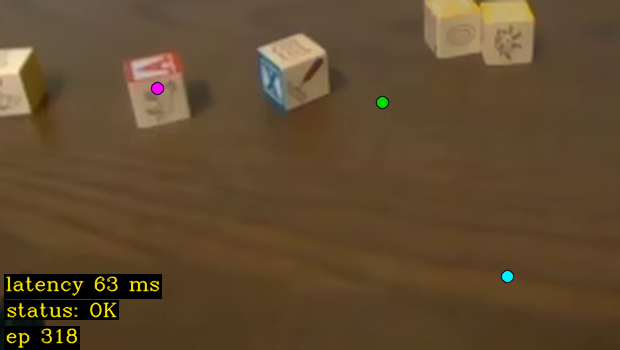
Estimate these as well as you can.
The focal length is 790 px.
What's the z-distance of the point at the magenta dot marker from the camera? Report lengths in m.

0.438 metres

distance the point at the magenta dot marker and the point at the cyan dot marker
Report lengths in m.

0.216 metres

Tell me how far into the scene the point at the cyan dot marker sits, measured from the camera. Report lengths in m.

0.332 metres

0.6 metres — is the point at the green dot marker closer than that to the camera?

Yes

